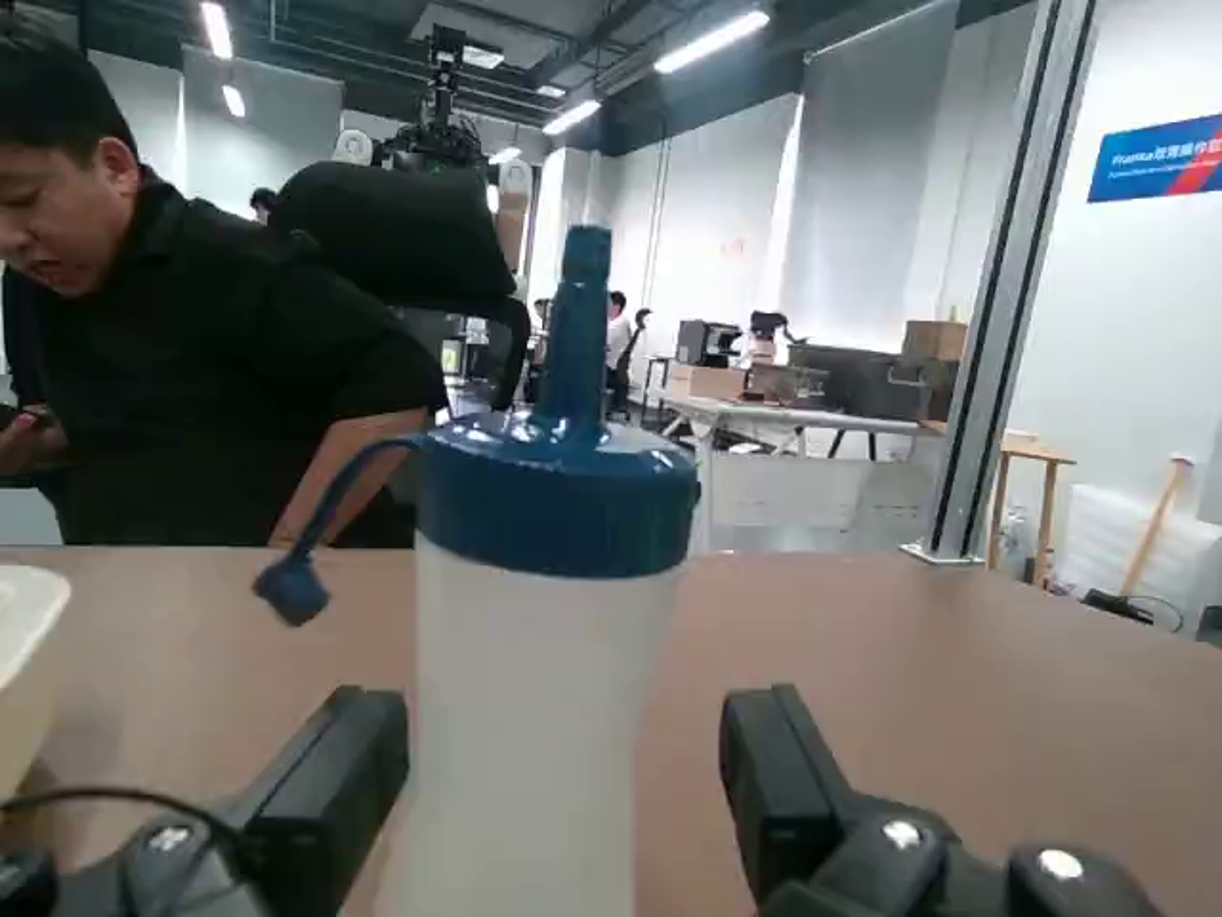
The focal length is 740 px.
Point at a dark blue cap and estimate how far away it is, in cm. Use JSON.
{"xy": [558, 488], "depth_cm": 12.0}
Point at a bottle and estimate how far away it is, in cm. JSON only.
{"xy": [533, 746], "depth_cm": 13.0}
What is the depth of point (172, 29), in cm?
575.4
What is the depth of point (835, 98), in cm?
523.0
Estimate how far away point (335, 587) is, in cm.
45.7
